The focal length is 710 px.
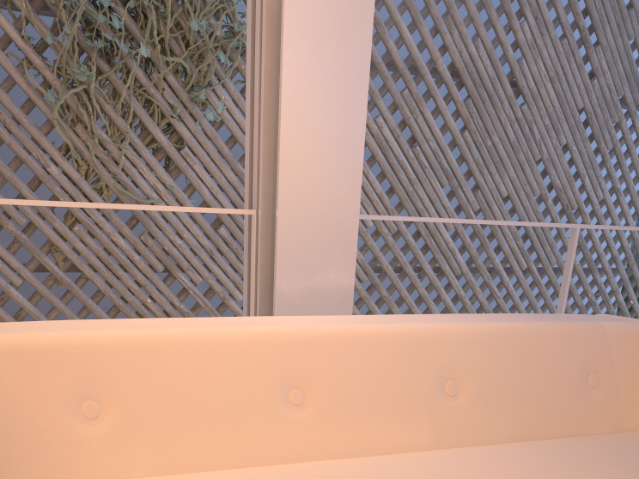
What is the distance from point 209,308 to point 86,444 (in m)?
2.16

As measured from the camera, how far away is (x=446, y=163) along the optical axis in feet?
11.3

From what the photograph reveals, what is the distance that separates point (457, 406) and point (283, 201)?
479mm

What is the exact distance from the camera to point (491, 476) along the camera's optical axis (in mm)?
755

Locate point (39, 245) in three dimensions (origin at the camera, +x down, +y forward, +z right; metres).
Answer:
(0.02, 3.91, -1.46)

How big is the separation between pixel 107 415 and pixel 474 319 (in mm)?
528

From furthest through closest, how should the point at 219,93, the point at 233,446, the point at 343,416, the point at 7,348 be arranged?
the point at 219,93, the point at 343,416, the point at 233,446, the point at 7,348

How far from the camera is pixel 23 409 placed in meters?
0.71

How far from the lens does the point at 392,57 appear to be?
130 inches

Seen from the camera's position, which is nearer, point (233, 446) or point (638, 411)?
point (233, 446)

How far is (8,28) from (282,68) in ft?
5.24

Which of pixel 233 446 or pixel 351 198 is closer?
pixel 233 446

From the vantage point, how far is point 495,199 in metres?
3.63

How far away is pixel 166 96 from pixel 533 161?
1832mm

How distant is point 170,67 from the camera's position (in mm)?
2689

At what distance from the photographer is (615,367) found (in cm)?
106

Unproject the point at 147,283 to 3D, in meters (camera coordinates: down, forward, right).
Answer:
(0.15, 2.75, -0.64)

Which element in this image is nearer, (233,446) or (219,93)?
(233,446)

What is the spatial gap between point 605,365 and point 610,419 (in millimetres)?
78

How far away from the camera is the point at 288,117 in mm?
1252

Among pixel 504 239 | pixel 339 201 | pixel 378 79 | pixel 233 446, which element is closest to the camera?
pixel 233 446

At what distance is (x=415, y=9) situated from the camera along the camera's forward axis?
3.32 metres

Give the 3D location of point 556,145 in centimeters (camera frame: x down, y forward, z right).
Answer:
(-39, 379, 110)
